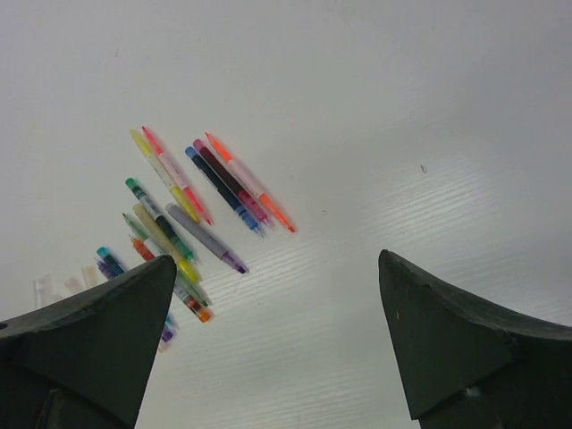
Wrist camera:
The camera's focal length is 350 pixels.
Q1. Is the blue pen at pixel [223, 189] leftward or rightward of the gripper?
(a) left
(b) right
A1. (a)

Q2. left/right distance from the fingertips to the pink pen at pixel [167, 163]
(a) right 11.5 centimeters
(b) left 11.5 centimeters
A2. (b)

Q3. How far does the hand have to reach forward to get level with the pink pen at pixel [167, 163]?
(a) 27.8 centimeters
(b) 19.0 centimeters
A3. (b)

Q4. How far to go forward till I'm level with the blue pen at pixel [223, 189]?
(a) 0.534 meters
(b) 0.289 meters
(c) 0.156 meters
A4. (c)

